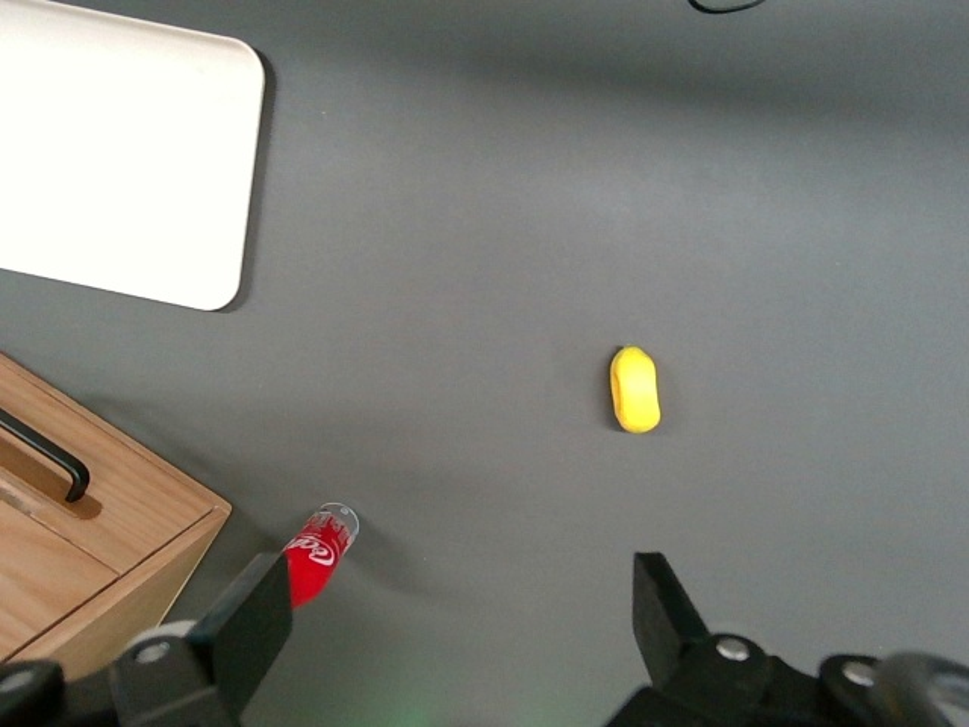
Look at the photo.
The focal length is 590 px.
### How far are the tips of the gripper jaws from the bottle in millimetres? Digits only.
437

